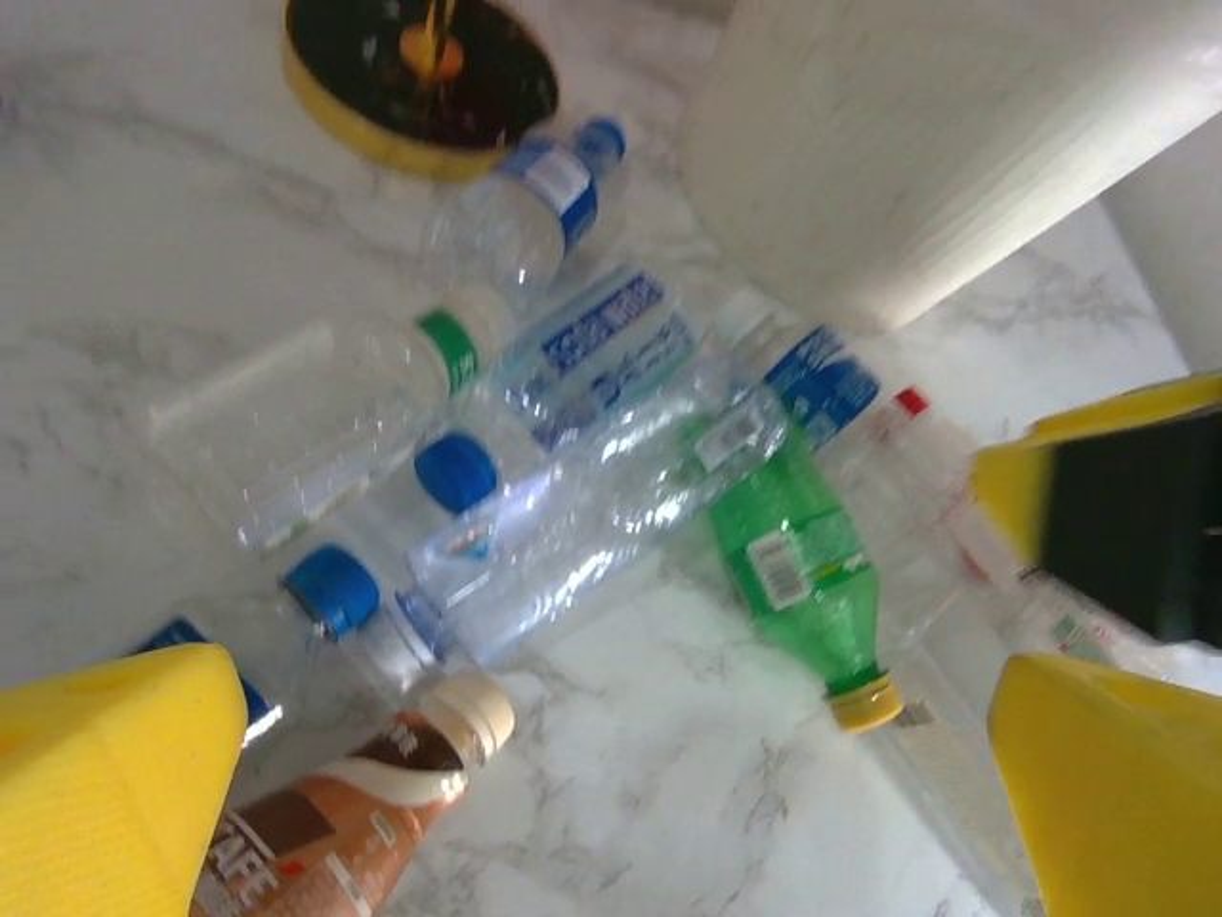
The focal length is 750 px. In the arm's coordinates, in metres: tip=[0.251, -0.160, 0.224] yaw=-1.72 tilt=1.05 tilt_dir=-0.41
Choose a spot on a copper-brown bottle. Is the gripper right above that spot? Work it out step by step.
Copper-brown bottle: at (363, 803)
Going straight down, the gripper lands at: (391, 776)
Error right in the image ≈ -0.008 m
Error up in the image ≈ -0.009 m
Image right, in the arm's axes = (cos(yaw), sin(yaw)) = (cos(-1.72), sin(-1.72)) = (-0.149, -0.989)
Image up, in the arm's axes = (-sin(yaw), cos(yaw)) = (0.989, -0.149)
Move = error right * image right + error up * image up = -0.008 * (-0.149, -0.989) + (-0.009) * (0.989, -0.149) = (-0.008, 0.009) m
New position = tip + move = (0.251, -0.160) + (-0.008, 0.009) = (0.243, -0.151) m
Length of the move = sqrt((-0.008)^2 + 0.009^2) = 0.012 m
Lined up (within 0.02 m)? 0.012 < 0.02, so yes
